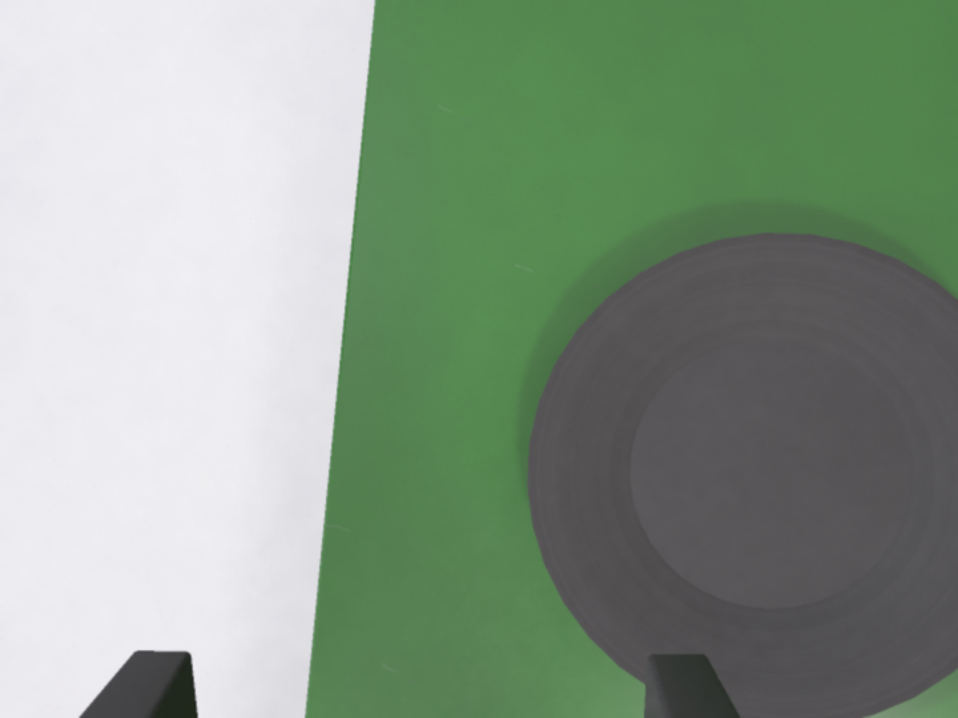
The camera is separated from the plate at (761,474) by 339 mm.
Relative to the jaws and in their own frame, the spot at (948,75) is 188 mm to the right, 97 mm up and 255 mm forward.
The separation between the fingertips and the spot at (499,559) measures 248 mm.
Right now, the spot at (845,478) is 268 mm from the gripper tips.
